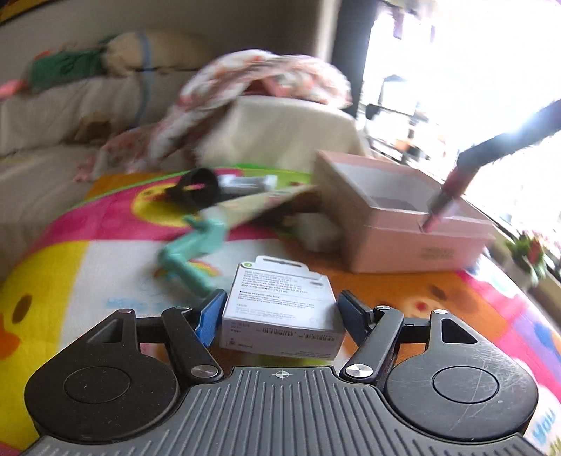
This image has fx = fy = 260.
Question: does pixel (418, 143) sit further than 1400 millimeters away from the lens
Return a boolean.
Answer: true

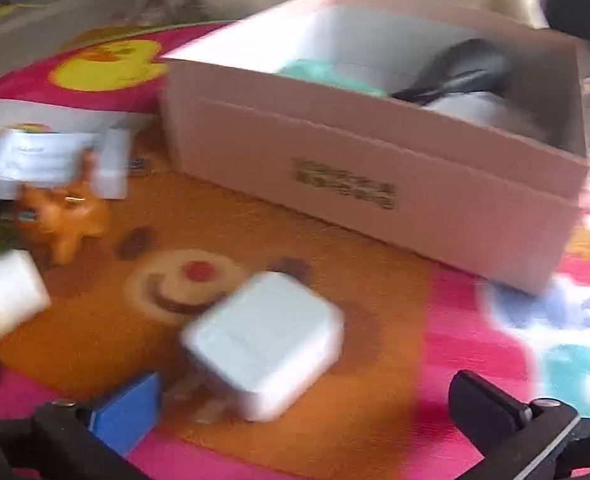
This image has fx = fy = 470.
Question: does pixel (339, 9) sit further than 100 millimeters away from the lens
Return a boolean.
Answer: true

